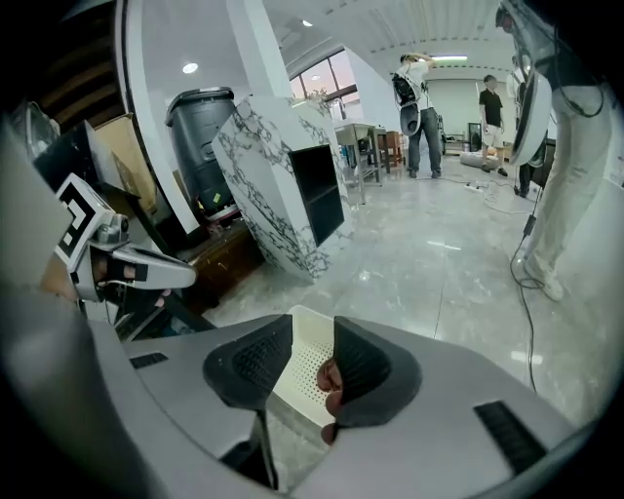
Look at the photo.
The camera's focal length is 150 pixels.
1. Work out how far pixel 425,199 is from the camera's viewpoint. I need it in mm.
1197
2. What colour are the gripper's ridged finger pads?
Black or dark grey.
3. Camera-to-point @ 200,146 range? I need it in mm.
766
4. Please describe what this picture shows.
A wide-angle view from a gripper shows its two jaws around a pale perforated container in a bright room with a shiny tiled floor, a marble-patterned cabinet, and several people standing in the background.
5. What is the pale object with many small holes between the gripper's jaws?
It is a perforated plastic basket.
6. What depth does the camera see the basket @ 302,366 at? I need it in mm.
399
